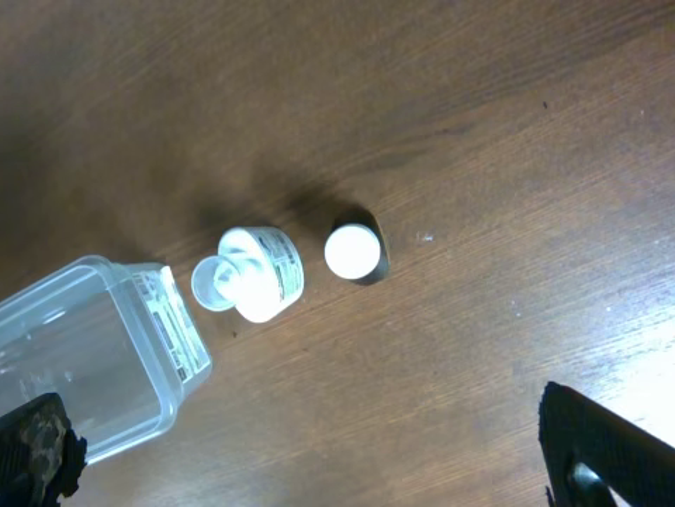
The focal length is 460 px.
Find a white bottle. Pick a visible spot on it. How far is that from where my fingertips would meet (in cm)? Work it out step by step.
Where the fingertips would meet: at (284, 419), depth ≈ 9.5 cm
White bottle: at (251, 279), depth ≈ 27.4 cm
Ahead = object depth - fingertip depth = 27.4 - 9.5 = 17.9 cm
Right of the fingertips ≈ -2.0 cm
Down from the fingertips ≈ -1.8 cm
Straight-line distance = sqrt(ahead^2 + right^2 + down^2) = sqrt(17.9^2 + (-2.0)^2 + (-1.8)^2) = 18.1 cm
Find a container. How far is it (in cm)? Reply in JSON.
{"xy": [87, 338], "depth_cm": 43.0}
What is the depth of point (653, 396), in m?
0.316
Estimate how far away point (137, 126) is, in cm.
40.4
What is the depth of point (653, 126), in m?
0.305
